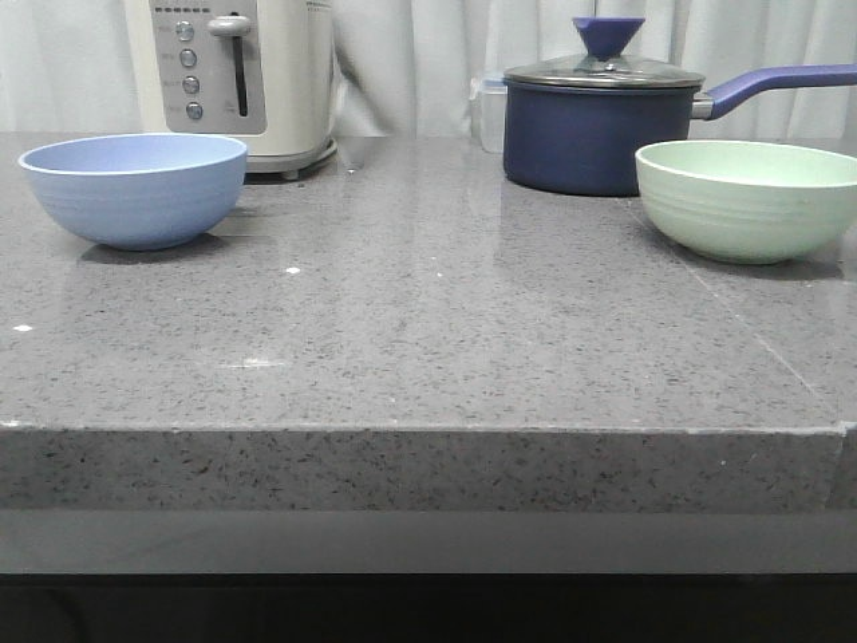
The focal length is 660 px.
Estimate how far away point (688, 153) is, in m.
0.466
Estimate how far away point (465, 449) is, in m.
0.246
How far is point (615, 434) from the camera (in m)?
0.244
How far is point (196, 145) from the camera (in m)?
0.483
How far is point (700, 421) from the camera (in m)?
0.245
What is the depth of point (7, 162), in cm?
85.7
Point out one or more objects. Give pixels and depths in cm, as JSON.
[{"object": "green bowl", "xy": [733, 201], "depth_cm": 35.5}, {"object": "blue bowl", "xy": [131, 192], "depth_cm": 37.1}, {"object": "glass pot lid blue knob", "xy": [608, 36], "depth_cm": 55.1}, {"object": "cream toaster", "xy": [256, 75], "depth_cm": 54.3}, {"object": "dark blue saucepan", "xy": [564, 141], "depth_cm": 53.3}, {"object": "white curtain", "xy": [402, 67], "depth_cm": 83.7}]
